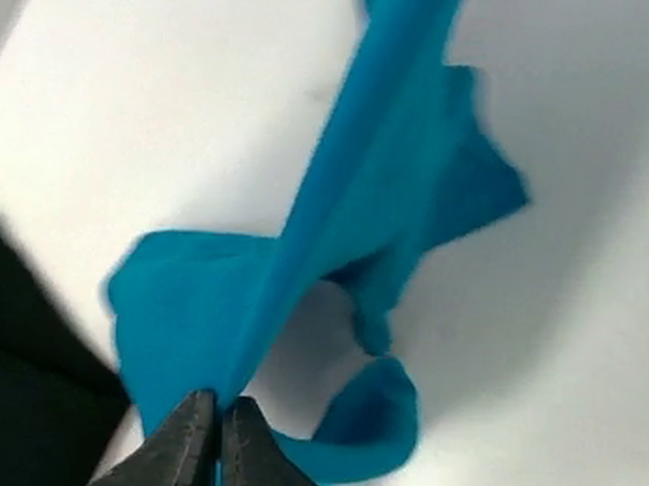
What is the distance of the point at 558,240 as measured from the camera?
1.413 feet

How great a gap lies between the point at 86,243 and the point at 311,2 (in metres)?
0.228

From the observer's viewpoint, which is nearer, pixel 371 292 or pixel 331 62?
pixel 371 292

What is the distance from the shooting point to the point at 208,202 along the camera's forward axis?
0.500 metres

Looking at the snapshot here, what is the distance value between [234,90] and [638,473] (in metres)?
0.341

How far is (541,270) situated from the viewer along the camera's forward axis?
0.431 meters

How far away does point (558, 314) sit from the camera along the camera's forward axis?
425 mm

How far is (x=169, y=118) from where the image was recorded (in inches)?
20.36

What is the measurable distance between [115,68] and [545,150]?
30.4 centimetres

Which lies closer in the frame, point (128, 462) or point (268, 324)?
point (128, 462)

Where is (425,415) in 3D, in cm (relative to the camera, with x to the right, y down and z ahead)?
(6.0, 10.4, 44.0)

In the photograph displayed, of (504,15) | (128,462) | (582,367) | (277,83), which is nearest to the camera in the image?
(128,462)

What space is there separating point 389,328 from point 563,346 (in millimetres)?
99

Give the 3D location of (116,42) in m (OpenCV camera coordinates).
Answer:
(-0.152, -0.146, 0.538)

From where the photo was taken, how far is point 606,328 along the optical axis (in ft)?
1.368

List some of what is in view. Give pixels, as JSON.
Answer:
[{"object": "teal cloth", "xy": [378, 184]}]

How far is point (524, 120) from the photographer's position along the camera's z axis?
445 millimetres

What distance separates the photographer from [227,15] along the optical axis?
513 millimetres
